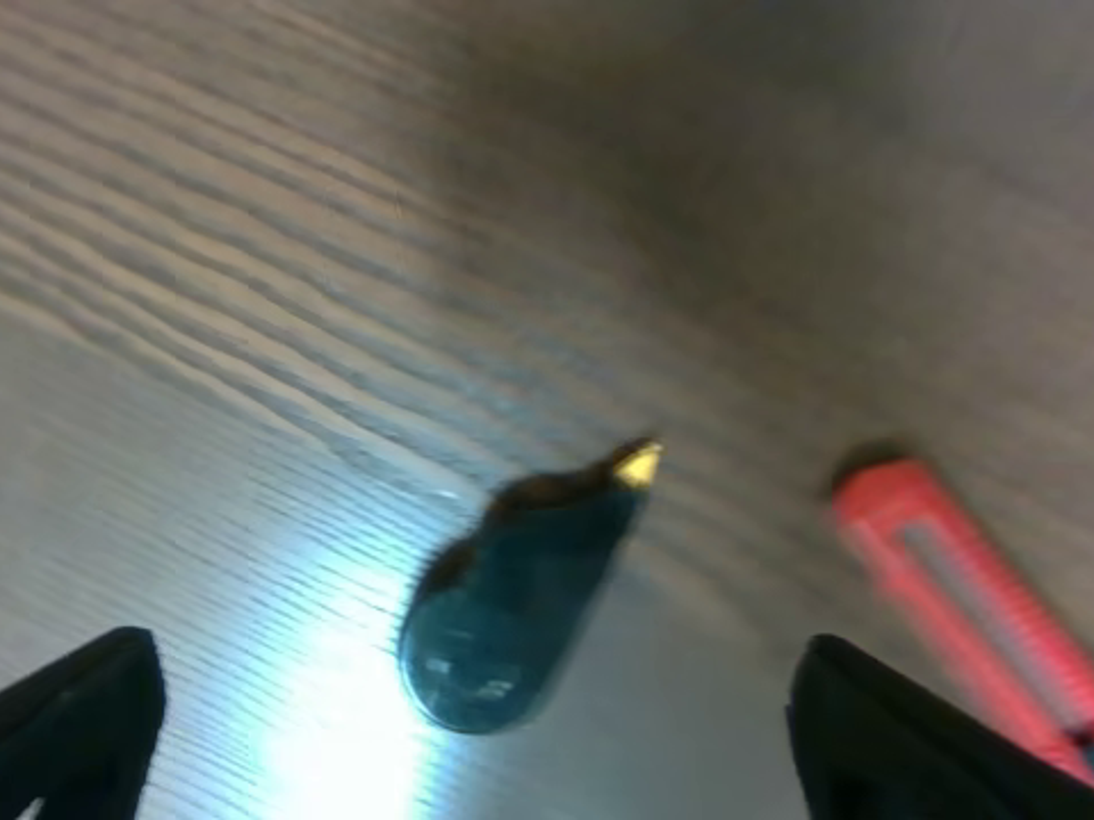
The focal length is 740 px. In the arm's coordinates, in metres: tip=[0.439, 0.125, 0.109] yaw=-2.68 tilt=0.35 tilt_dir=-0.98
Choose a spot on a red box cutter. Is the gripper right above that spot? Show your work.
Red box cutter: at (1047, 698)
Going straight down, the gripper lands at: (491, 481)
Gap right in the image ≈ 0.156 m
Gap up in the image ≈ -0.056 m
Image right, in the arm's axes = (cos(yaw), sin(yaw)) = (cos(-2.68), sin(-2.68)) = (-0.895, -0.445)
Image up, in the arm's axes = (-sin(yaw), cos(yaw)) = (0.445, -0.895)
Move = gap right × image right + gap up × image up = 0.156 × (-0.895, -0.445) + (-0.056) × (0.445, -0.895) = (-0.165, -0.019) m
New position = tip + move = (0.439, 0.125) + (-0.165, -0.019) = (0.274, 0.106) m
Distance to move = √((-0.165)² + (-0.019)²) = 0.166 m
Lined up (within 0.02 m)? 0.166 ≥ 0.02, so no
